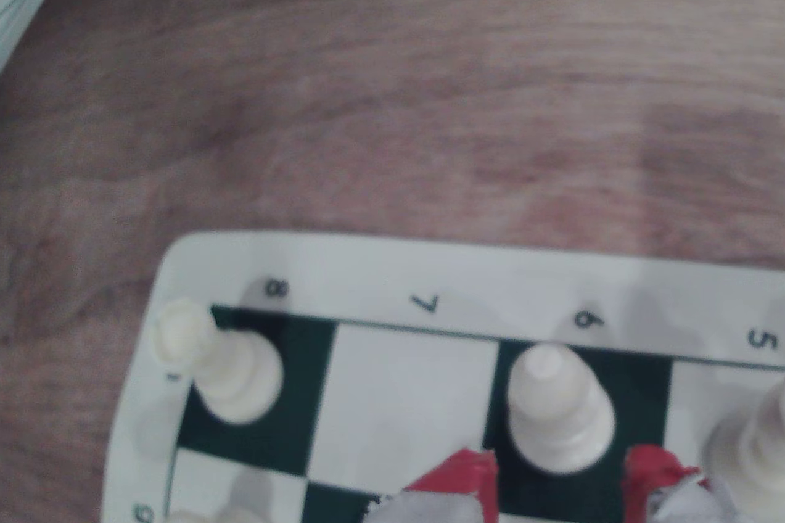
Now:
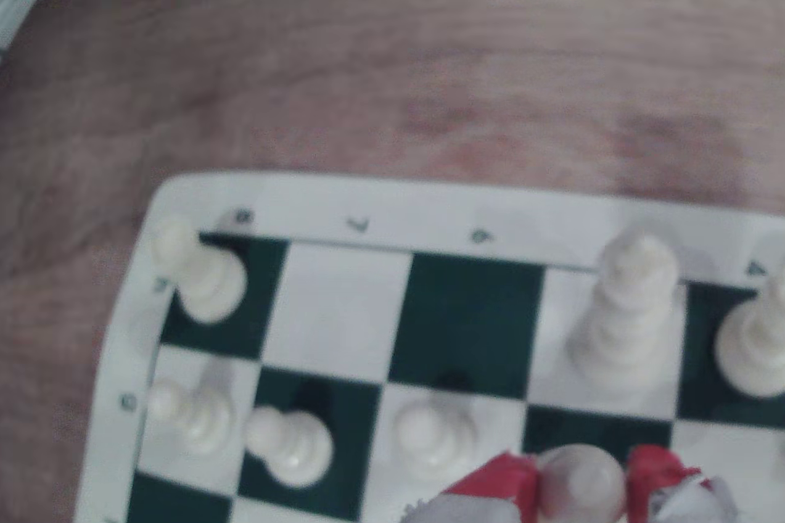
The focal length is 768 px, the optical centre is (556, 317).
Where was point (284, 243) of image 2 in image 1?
[330, 325]
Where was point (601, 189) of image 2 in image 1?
[732, 257]
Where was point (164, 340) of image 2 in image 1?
[182, 443]
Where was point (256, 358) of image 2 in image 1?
[300, 472]
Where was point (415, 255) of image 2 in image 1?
[502, 343]
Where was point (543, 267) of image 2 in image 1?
[668, 360]
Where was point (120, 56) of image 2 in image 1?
[124, 82]
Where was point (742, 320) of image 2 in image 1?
out of view
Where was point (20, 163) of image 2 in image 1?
[11, 209]
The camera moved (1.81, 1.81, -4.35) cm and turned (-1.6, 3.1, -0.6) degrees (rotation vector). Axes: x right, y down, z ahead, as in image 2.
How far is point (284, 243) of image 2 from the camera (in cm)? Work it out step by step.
Same point in image 1: (330, 325)
Lens distortion: too large to triangulate
Depth by eye ≈ 21.0 cm
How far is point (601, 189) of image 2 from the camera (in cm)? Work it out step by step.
Same point in image 1: (732, 257)
Lens distortion: small
With the camera's turn undone = (732, 257) rotated by (1.6, -3.1, 0.6) degrees = (690, 238)
Parallax in x = 690 - 601 = 89 px
Pixels from centre = 690 - 556 = 134 px
Depth = (focal length × move right - pixels from centre × move ahead) / parallax = (768 × 1.81 - 134 × (-4.35)) / 89 = (1390.08 - (-582.9)) / 89 = 1972.98 / 89 = 22.2 cm
